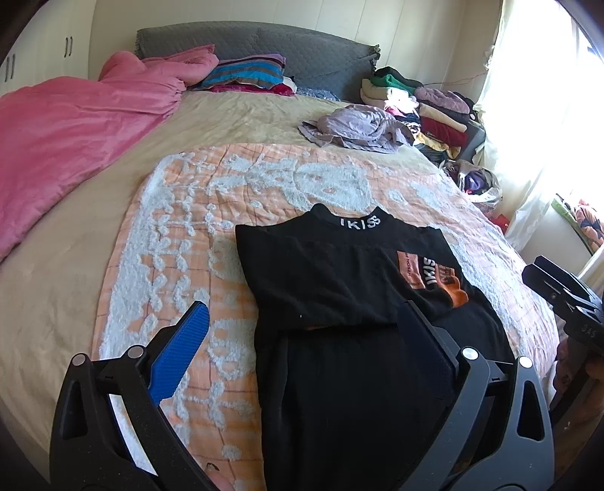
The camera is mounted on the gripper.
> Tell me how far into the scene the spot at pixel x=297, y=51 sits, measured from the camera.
145.1 cm
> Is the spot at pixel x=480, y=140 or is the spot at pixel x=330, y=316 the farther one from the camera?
the spot at pixel x=480, y=140
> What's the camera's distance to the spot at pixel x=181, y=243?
29.7 cm
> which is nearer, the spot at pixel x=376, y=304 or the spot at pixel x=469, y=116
the spot at pixel x=376, y=304
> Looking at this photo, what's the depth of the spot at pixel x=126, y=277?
23.7 cm
